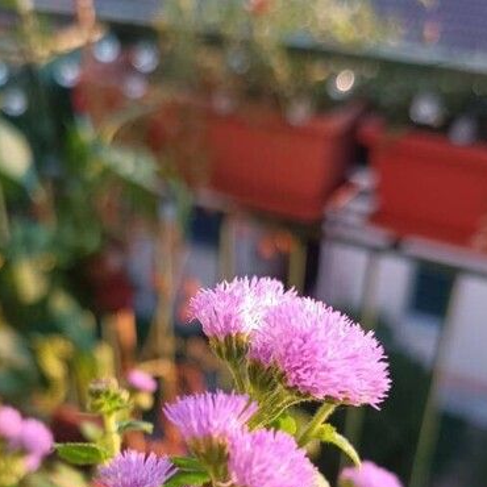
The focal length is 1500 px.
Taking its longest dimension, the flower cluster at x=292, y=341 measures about 3.3cm.
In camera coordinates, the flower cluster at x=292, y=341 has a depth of 22.9cm.
